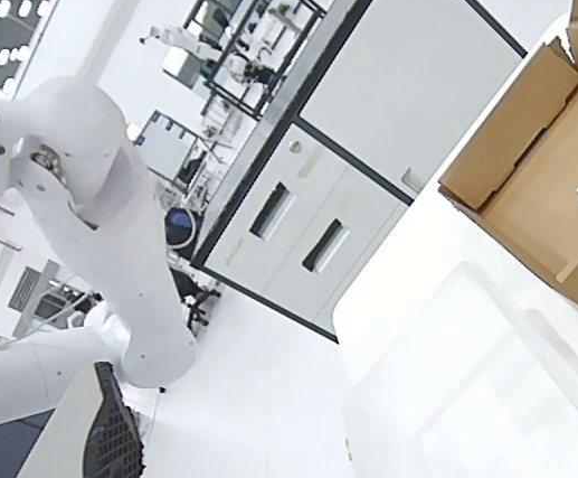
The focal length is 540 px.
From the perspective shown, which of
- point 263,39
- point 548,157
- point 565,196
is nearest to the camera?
point 565,196

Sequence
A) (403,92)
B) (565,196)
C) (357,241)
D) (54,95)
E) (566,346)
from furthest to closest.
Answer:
(357,241) > (403,92) > (565,196) > (54,95) > (566,346)

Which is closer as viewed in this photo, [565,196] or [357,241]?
[565,196]

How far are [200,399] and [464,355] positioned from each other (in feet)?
12.222

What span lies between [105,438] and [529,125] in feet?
2.152

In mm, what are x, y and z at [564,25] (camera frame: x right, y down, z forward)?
(380, -307, 749)

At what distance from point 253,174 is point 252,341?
2619 mm

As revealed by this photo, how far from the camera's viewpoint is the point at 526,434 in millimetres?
409

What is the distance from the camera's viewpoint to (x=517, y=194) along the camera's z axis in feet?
2.055

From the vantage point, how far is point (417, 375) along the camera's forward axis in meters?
0.507

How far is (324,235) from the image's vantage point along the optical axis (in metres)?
1.215

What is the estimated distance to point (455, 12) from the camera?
3.443ft

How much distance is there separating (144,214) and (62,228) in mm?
72

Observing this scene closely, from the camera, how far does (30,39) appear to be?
5.774m

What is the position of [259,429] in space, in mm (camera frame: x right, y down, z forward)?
(-191, 1005, 2802)

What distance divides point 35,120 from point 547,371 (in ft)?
1.516

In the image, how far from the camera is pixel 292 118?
3.667 feet

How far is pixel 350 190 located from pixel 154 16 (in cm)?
498.6

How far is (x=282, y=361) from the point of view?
301.1cm

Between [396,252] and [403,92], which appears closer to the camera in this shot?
[396,252]

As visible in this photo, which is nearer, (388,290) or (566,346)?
(566,346)

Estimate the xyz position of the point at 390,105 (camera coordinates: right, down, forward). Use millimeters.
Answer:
(194, -264, 1117)

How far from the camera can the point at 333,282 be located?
1250 millimetres
